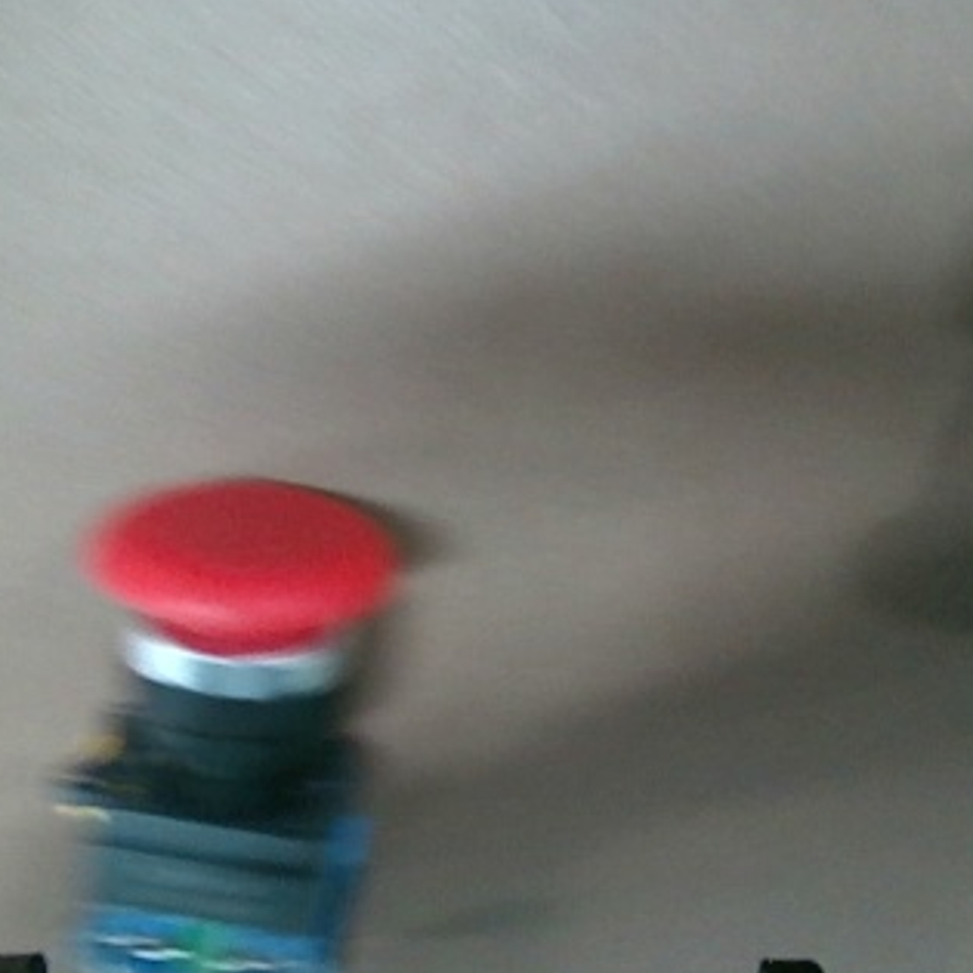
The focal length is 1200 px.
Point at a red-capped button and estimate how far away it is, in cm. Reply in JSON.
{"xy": [227, 764], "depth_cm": 16.1}
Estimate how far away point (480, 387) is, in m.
0.17
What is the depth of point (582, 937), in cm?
19.5
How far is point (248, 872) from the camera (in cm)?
16.4
